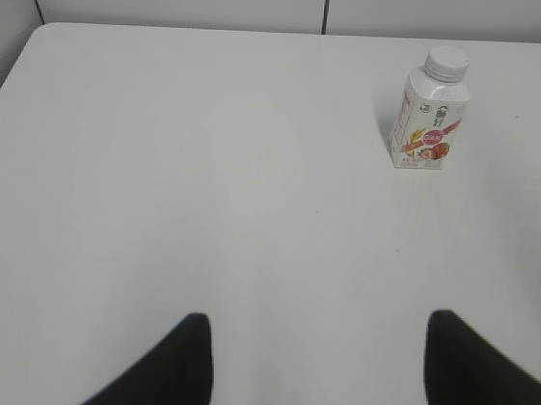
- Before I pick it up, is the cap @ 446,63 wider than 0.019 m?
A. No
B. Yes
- B. Yes
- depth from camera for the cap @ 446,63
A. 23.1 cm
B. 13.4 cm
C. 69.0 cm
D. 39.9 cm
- D. 39.9 cm
